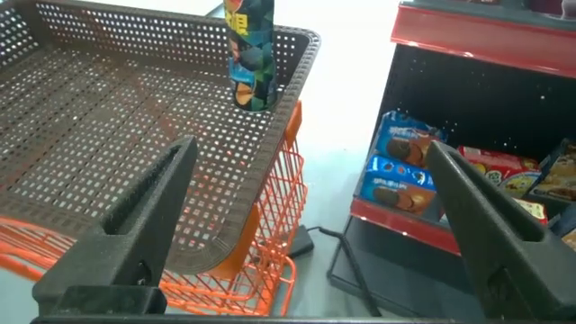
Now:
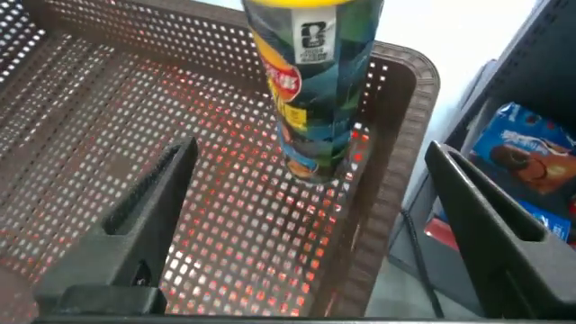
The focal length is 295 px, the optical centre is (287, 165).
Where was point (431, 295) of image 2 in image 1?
[374, 311]
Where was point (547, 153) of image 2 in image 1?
[418, 137]
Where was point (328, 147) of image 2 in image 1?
[261, 54]
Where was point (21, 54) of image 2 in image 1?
[14, 56]
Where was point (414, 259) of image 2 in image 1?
[355, 276]
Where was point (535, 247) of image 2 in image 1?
on the gripper
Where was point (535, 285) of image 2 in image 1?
on the gripper
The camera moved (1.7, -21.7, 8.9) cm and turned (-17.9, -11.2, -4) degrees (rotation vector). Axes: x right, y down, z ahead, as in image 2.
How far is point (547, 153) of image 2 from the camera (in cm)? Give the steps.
Match in image 1: (418, 137)
Lens distortion: small
With the camera's turn undone = (418, 137) rotated by (17.9, 11.2, 4) degrees = (516, 41)
Parallax in y = 41 - 153 = -112 px
Pixels from centre = 41 - 165 = -124 px
Depth = (focal length · move down - pixels from centre · move ahead) / parallax = (295 · (-21.7) - (-124) · 8.9) / (-112) = (-6401.5 - (-1103.6)) / (-112) = -5297.9 / (-112) = 47.3 cm
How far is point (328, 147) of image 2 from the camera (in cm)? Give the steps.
Match in image 1: (261, 54)
Lens distortion: small
With the camera's turn undone = (261, 54) rotated by (17.9, 11.2, 4) degrees = (333, -71)
Parallax in y = -71 - 147 = -218 px
Pixels from centre = -71 - 165 = -236 px
Depth = (focal length · move down - pixels from centre · move ahead) / parallax = (295 · (-21.7) - (-236) · 8.9) / (-218) = (-6401.5 - (-2100.4)) / (-218) = -4301.1 / (-218) = 19.7 cm
